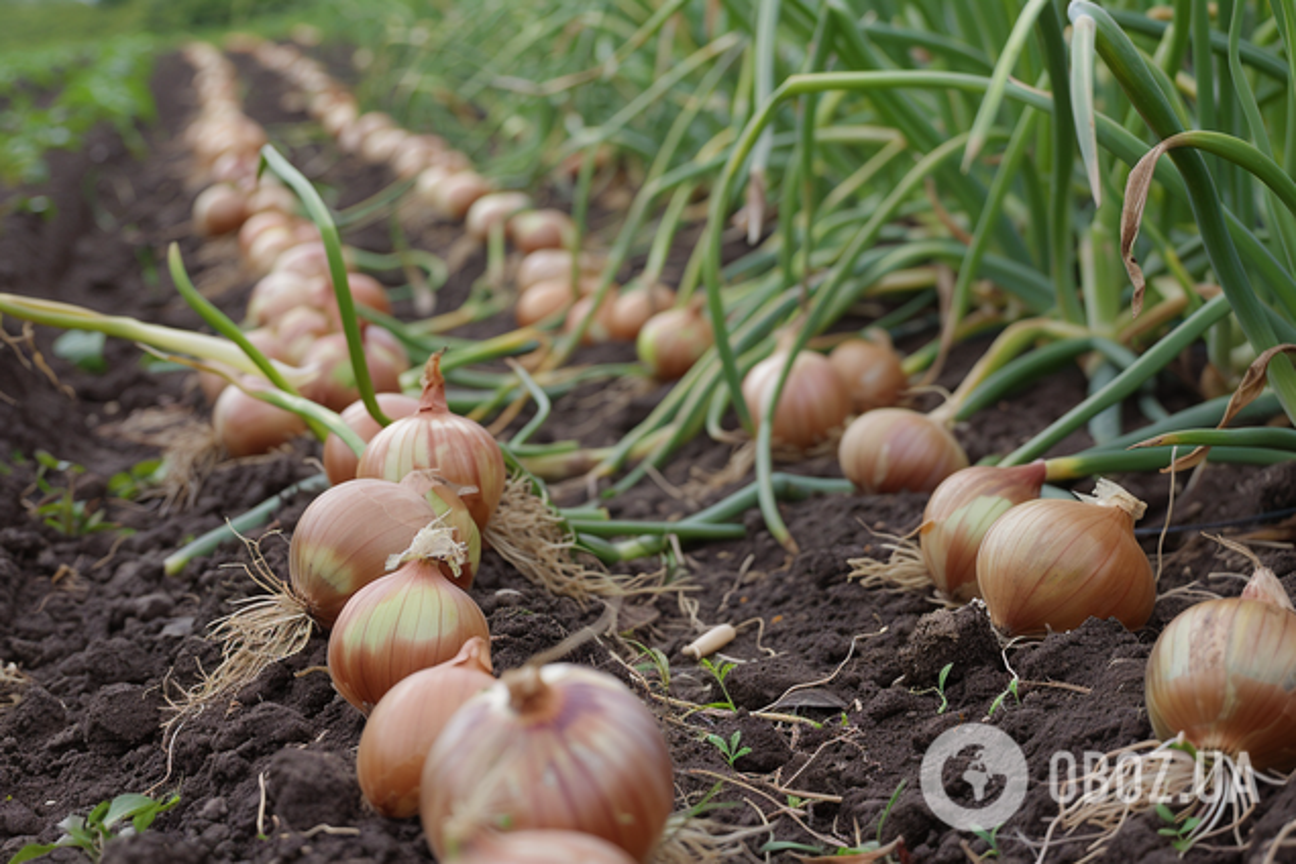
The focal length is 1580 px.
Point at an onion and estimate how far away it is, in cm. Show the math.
Position in the image: (404, 620)
Endpoints: (341, 693), (463, 547)
Apparent size = sqrt((463 - 341)^2 + (693 - 547)^2) = 190 px
True size: about 8.0 cm
Distance = focal length * true size / apparent size = 1580 * 8.0 / 190 = 66.5 cm
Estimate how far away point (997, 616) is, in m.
0.73
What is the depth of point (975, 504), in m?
0.77
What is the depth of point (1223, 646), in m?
0.60
